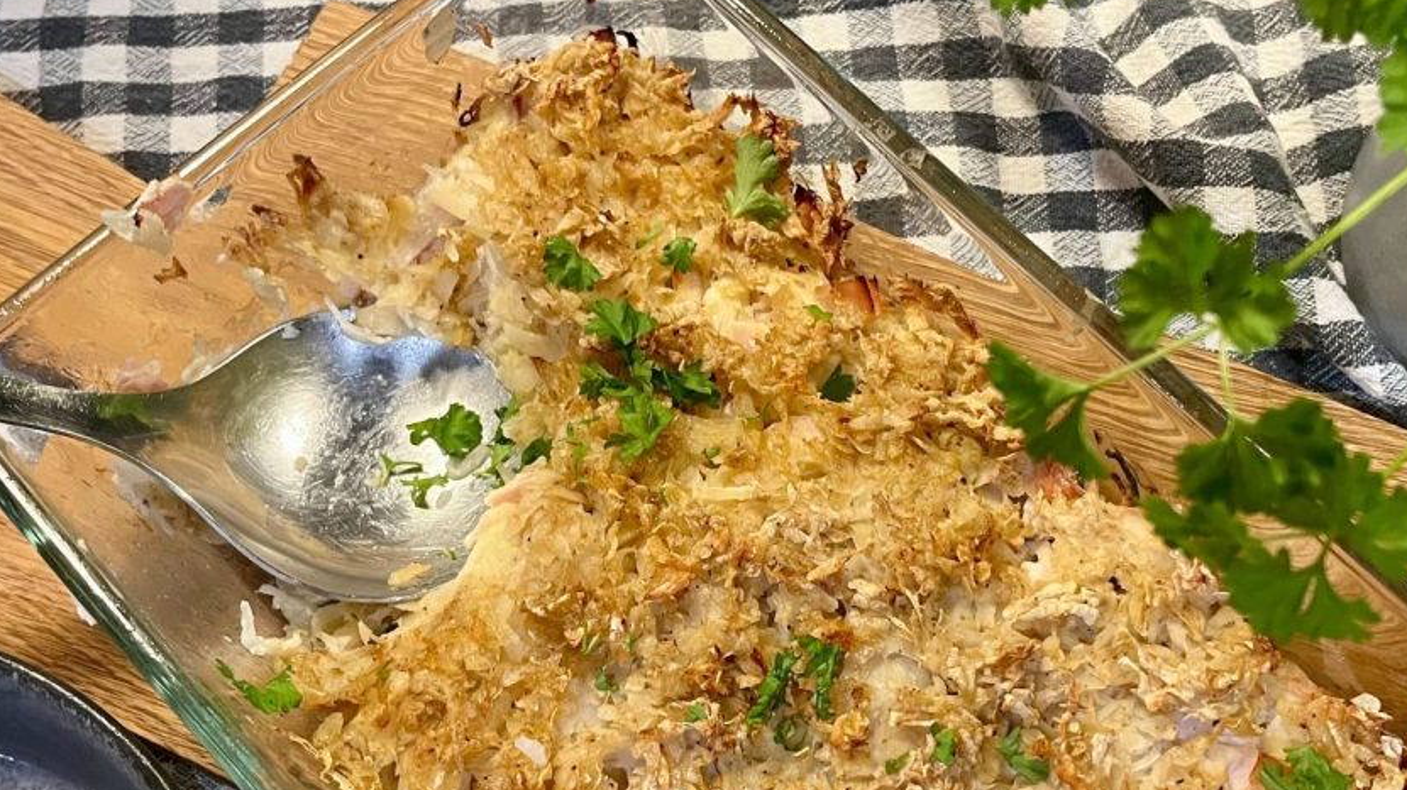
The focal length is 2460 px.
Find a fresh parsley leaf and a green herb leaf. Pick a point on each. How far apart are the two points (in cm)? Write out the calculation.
Fresh parsley leaf: pixel (1296, 499), depth ≈ 47.3 cm
Green herb leaf: pixel (1201, 283), depth ≈ 48.6 cm
Gap in the image plane ≈ 4.6 cm
Depth gap = 48.6 − 47.3 = 1.3 cm
Straight-line distance = √(gap in the image plane² + depth gap²) = √(4.6² + 1.3²) = 4.8 cm
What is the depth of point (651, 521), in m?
0.616
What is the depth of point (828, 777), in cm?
60.4
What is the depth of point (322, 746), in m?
0.627
